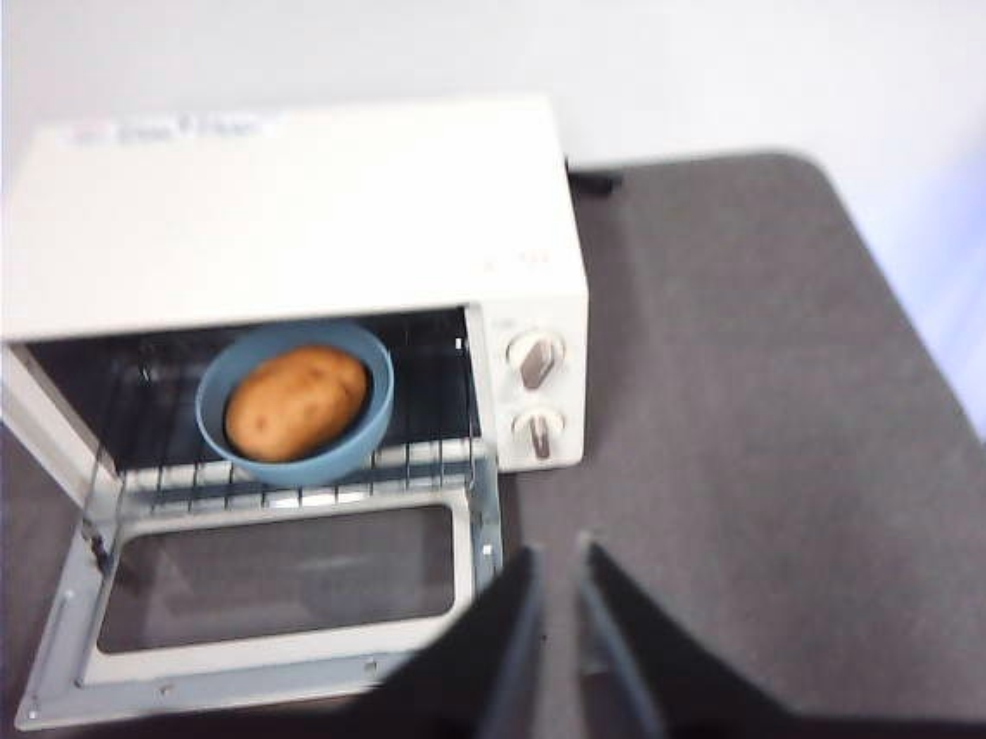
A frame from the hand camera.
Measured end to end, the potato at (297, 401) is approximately 9.3 centimeters.
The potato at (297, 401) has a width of 6.3 centimeters.
